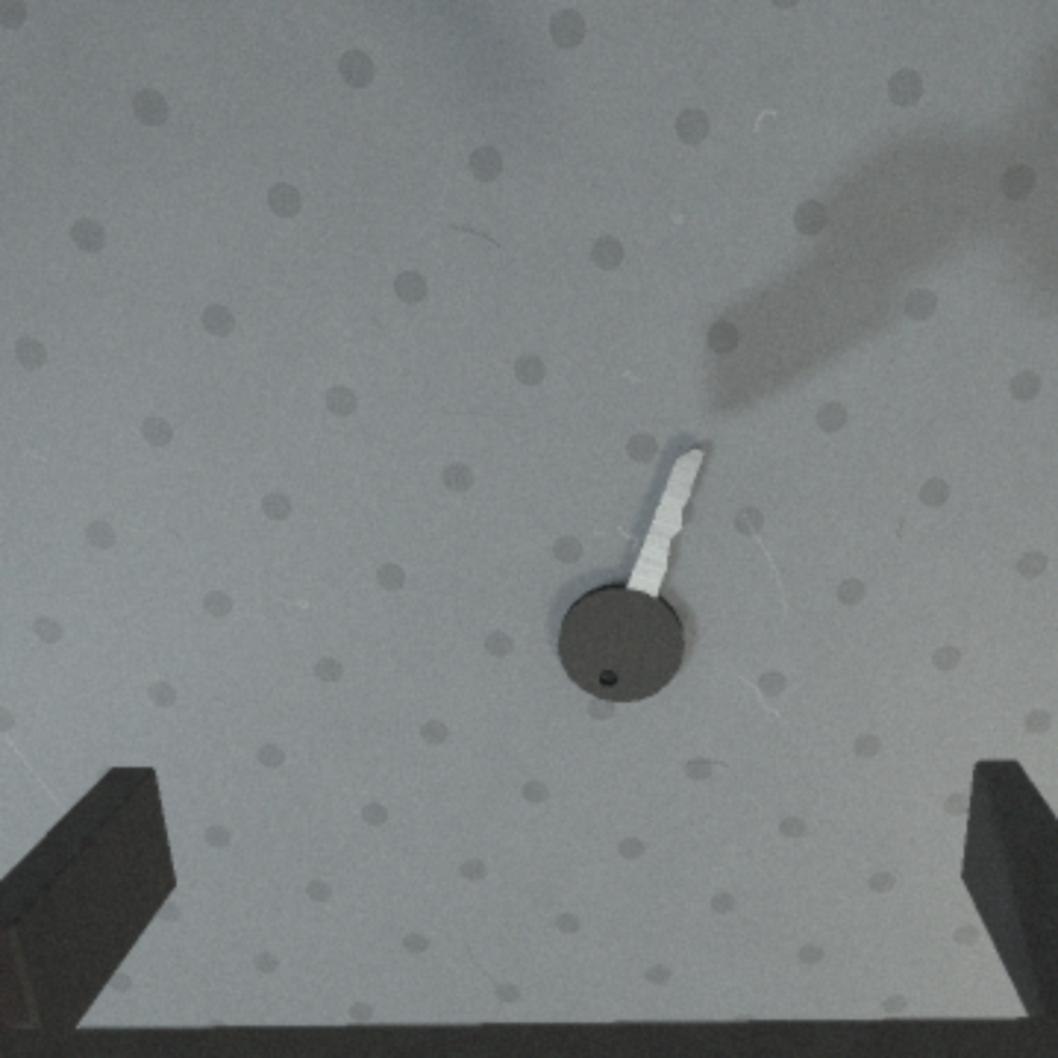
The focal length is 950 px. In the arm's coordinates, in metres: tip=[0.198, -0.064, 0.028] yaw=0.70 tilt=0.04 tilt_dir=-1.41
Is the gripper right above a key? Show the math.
Key: at (633, 612)
Where the gripper would land: (604, 584)
Offset right in the picture ≈ 0.006 m
Offset up in the picture ≈ -0.005 m
Picture right, in the arm's axes = (cos(yaw), sin(yaw)) = (cos(0.70), sin(0.70)) = (0.765, 0.644)
Picture up, in the arm's axes = (-sin(yaw), cos(yaw)) = (-0.644, 0.765)
Move = offset right · picture right + offset up · picture up = 0.006 · (0.765, 0.644) + (-0.005) · (-0.644, 0.765) = (0.008, 0.000) m
New position = tip + move = (0.198, -0.064) + (0.008, 0.000) = (0.206, -0.064) m
Distance to move = √(0.008² + 0.000²) = 0.008 m
Lined up (within 0.02 m)? 0.008 < 0.02, so yes
